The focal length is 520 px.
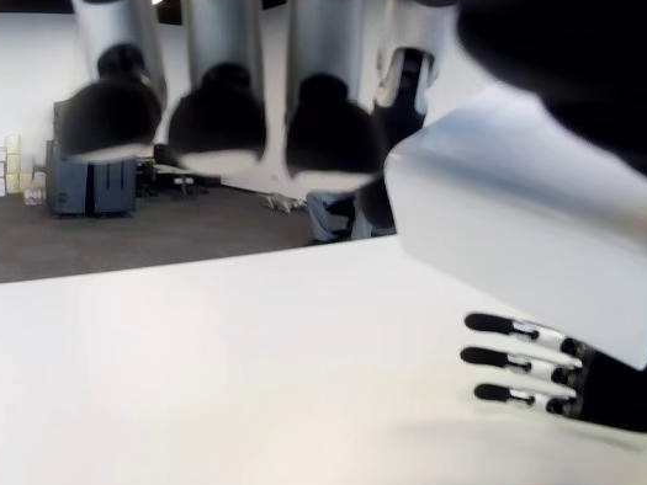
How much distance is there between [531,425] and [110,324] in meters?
0.35

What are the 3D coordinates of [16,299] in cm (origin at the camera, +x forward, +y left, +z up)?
(44.4, 30.7, -5.9)

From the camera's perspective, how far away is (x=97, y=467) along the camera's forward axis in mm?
231

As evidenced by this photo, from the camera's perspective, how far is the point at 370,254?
0.81m

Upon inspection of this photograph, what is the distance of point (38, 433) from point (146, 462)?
0.07 meters

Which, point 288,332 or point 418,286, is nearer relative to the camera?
point 288,332

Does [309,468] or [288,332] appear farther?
[288,332]

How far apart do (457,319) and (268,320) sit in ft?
0.65

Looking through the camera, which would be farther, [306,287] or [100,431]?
[306,287]

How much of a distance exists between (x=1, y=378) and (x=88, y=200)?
14.962ft

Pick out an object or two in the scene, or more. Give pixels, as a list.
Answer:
- charger [534, 224]

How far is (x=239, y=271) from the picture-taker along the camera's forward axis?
64.3cm

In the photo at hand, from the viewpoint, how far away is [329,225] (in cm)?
381.8

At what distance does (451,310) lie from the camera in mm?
548

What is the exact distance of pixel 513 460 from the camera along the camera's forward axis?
270mm

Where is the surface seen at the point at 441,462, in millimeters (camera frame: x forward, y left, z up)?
(268, -69, -126)

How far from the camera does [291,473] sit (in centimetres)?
25.1

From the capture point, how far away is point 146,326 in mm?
429
